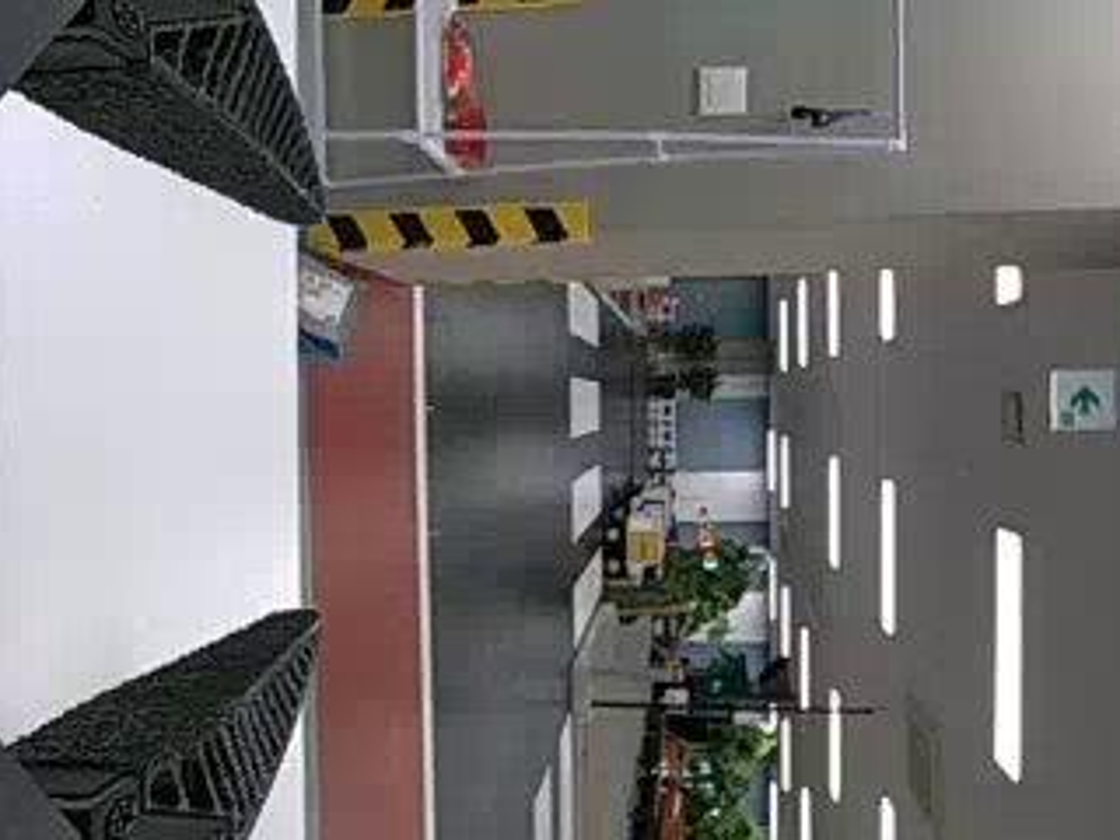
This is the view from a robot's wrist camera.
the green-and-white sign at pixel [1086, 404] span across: 0.22 metres
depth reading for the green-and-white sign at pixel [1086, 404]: 2.80 metres
